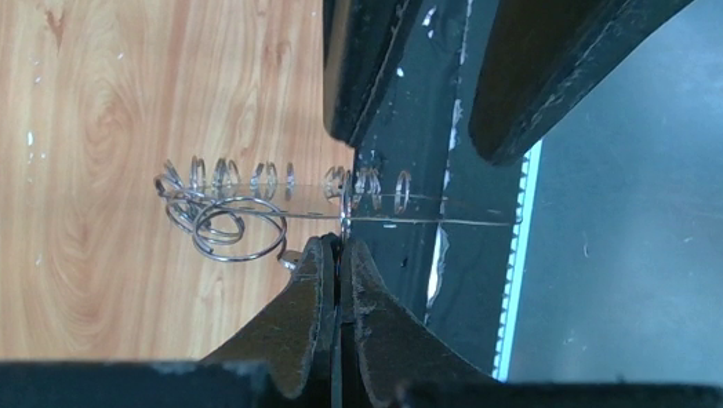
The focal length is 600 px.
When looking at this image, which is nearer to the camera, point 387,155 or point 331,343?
point 331,343

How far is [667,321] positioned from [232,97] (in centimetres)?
36.1

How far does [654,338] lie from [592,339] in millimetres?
50

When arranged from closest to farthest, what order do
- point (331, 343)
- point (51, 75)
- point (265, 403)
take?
point (265, 403)
point (331, 343)
point (51, 75)

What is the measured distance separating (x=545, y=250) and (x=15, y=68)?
1.243ft

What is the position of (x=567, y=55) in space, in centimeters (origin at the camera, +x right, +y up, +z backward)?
(3.2, 2.3, -9.1)

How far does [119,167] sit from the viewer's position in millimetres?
385

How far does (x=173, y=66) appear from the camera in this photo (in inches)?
15.07

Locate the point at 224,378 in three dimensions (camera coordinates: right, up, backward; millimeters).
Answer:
(-8, -10, -34)

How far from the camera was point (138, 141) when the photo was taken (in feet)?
1.262

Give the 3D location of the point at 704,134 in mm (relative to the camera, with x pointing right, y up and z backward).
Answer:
(254, 52, -446)

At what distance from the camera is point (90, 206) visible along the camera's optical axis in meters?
0.385

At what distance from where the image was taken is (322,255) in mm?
132

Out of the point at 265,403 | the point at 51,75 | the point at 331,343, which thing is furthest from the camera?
the point at 51,75

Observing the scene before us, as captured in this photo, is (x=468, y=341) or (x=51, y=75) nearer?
(x=51, y=75)

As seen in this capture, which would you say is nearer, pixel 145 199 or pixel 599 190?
pixel 145 199

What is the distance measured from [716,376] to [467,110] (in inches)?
11.35

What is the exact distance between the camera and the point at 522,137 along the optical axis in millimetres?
106

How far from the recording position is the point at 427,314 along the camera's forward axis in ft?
1.394

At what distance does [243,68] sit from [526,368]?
29.4 centimetres

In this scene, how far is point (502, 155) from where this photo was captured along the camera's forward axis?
111 mm

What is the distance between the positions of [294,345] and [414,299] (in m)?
0.345

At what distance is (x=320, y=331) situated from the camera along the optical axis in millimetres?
91
